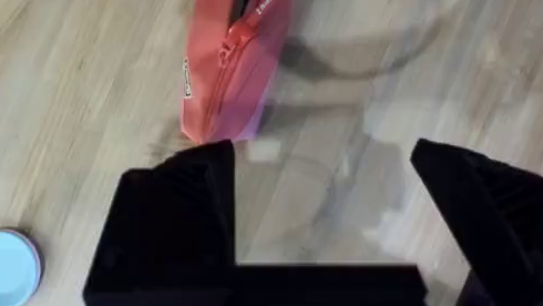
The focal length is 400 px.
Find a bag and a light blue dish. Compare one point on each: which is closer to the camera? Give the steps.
Bag: at (233, 51), depth ~ 33.2 cm
Light blue dish: at (2, 261), depth ~ 41.0 cm
Depths: 33.2 < 41.0
Closer: bag
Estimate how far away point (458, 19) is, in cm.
39.6
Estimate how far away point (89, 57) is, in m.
0.425
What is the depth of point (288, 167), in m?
0.401
